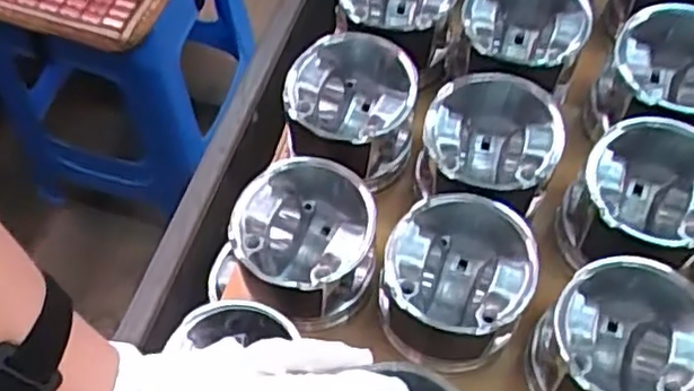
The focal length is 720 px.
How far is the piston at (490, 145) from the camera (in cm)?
51.3
